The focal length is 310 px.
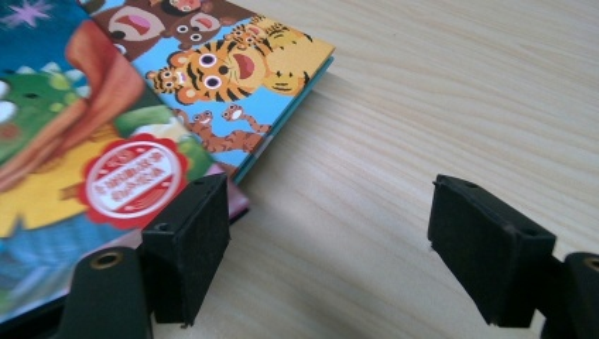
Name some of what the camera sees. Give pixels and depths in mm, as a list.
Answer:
- pale wood-grain table [438,92]: 186 mm
- book [141,92]: 135 mm

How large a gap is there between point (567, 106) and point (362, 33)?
133 mm

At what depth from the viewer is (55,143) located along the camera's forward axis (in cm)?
12.0

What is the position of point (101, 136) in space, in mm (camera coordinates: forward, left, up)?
(123, 80, 13)

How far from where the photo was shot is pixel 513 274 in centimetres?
6.1

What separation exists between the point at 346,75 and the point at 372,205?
0.087 metres

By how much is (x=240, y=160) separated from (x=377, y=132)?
0.275 feet

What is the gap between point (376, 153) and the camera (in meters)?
0.163

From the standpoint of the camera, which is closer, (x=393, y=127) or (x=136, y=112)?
(x=136, y=112)

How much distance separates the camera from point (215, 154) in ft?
0.405

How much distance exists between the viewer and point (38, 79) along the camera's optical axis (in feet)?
0.441

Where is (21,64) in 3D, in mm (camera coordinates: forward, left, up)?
(135, 122, 46)

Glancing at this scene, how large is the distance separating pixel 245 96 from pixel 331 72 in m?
0.073

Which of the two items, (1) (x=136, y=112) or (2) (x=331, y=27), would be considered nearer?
(1) (x=136, y=112)

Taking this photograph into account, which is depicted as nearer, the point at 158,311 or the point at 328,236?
the point at 158,311

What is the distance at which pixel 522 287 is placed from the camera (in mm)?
61

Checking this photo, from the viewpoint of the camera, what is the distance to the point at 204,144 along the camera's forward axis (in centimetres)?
12.6

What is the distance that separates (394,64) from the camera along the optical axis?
0.197 meters
